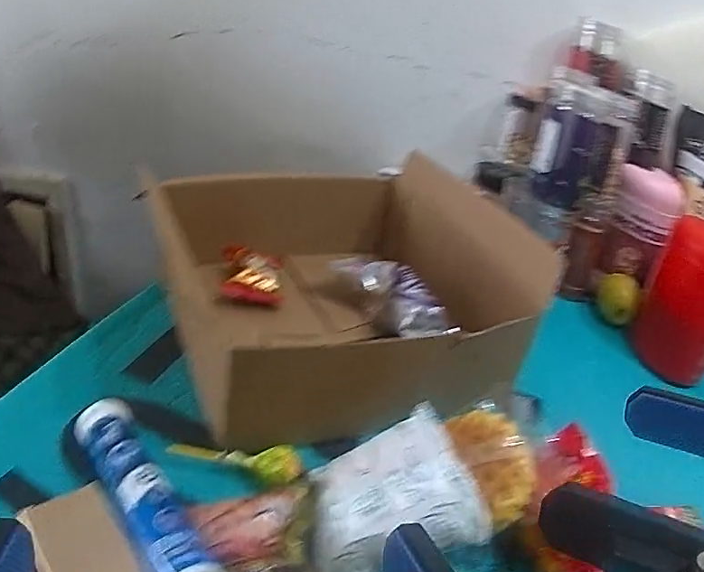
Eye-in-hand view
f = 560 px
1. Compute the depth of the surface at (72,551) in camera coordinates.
0.205 meters
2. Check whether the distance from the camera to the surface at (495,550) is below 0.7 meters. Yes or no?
Yes
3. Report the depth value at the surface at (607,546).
0.113 meters
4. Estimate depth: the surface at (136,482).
0.243 meters
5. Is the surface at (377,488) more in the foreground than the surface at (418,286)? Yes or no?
Yes
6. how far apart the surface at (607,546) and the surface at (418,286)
0.340 meters
